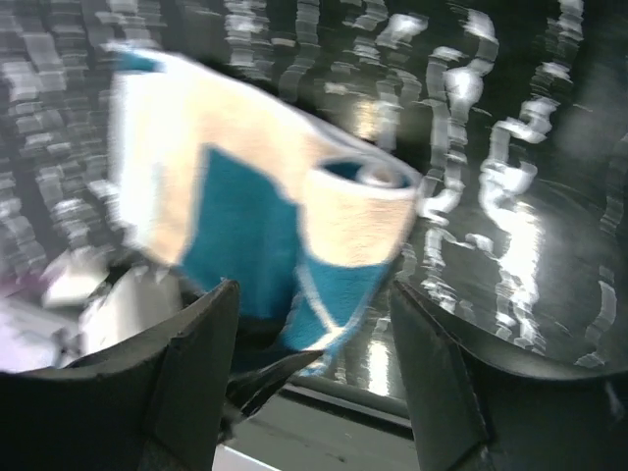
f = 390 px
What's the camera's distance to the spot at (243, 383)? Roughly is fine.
26 cm.
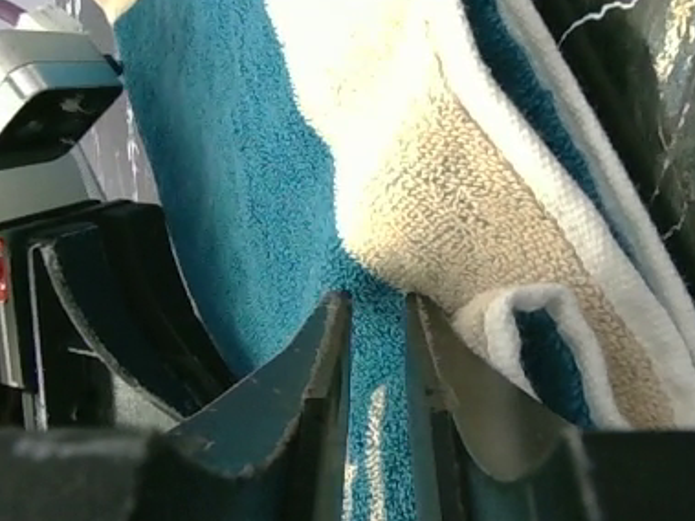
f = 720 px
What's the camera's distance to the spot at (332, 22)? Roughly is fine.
15 cm.
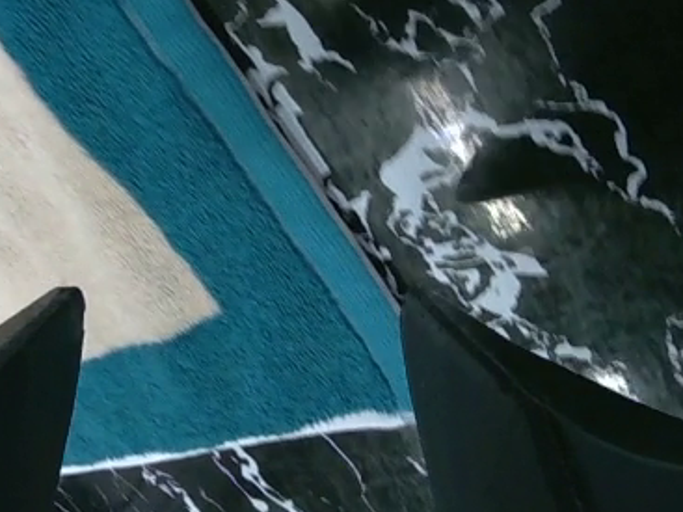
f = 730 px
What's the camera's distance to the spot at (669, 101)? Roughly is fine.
14 cm.
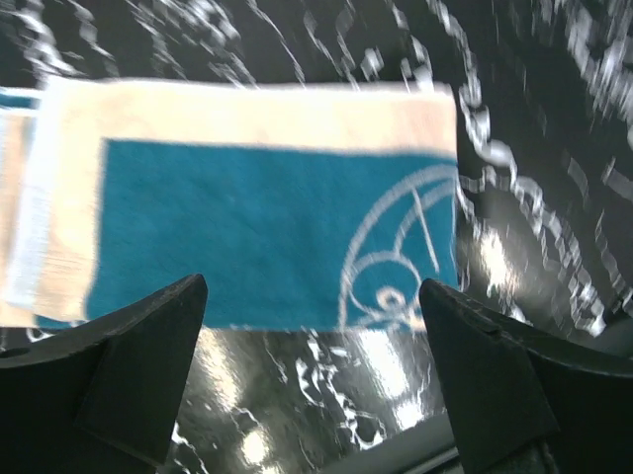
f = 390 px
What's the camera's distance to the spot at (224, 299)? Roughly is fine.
28 cm.
